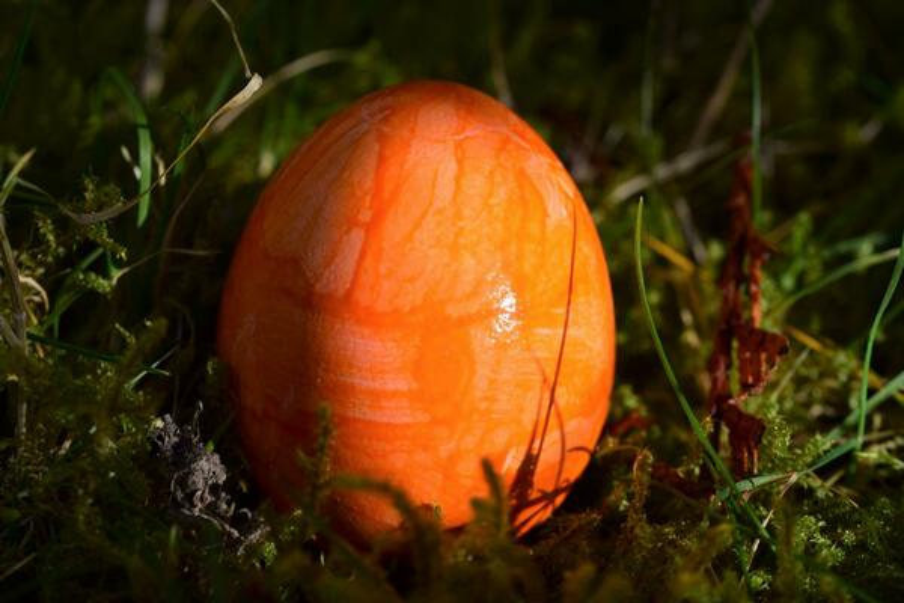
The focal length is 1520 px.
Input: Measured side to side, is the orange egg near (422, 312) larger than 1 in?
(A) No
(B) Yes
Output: B
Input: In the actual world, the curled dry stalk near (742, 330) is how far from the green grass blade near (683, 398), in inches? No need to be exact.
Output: 1 in.
